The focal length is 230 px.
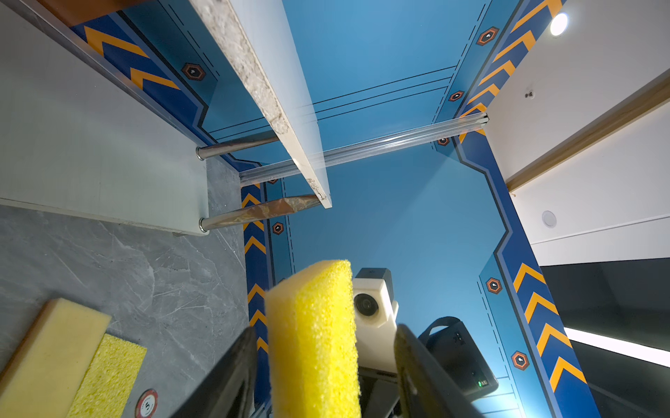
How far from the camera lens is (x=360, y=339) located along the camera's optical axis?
8.22 inches

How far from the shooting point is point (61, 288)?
0.303m

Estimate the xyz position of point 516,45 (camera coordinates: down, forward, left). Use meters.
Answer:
(-0.381, 0.598, -0.487)

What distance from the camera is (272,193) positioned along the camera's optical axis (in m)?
0.944

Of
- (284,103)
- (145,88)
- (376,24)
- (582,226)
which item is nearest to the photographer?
(284,103)

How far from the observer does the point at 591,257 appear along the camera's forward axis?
169.3cm

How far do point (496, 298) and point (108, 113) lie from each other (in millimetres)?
1009

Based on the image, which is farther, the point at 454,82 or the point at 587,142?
the point at 587,142

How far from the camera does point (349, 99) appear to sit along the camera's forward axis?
0.678m

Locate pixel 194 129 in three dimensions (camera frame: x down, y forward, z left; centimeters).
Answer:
(-20.3, 67.6, 37.8)

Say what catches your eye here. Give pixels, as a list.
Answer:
- sponge [315, 343]

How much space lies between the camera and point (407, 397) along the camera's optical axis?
3.28 inches

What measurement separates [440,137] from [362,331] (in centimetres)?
84.7

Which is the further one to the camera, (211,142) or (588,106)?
(588,106)

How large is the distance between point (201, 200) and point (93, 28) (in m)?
0.325

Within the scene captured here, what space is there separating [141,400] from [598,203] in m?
2.447

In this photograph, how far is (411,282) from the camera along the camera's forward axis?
776 millimetres

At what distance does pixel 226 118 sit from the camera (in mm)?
657
